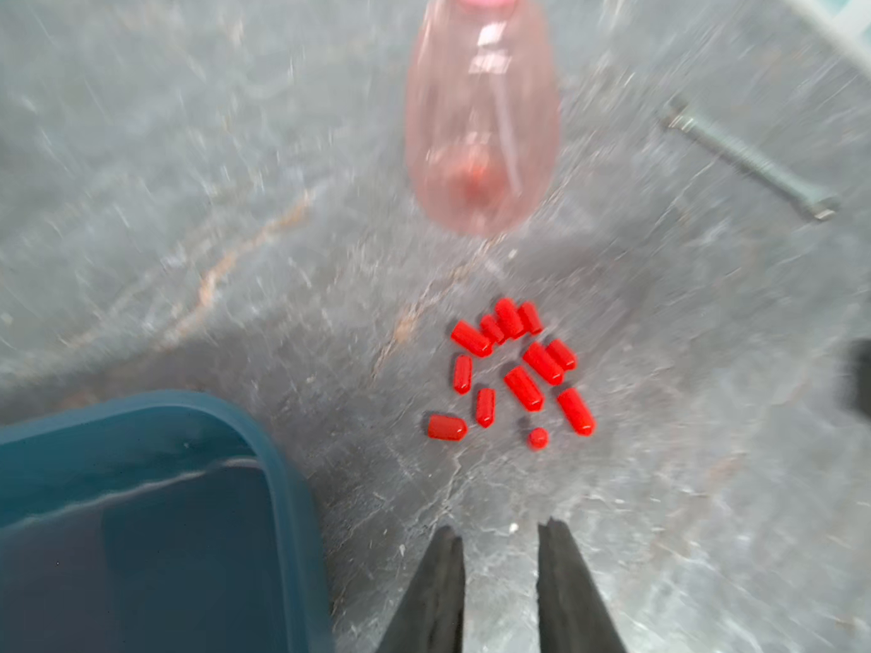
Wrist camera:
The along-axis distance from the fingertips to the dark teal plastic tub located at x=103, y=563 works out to 53 millimeters.
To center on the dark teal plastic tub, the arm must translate left.
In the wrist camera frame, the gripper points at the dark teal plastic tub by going down.
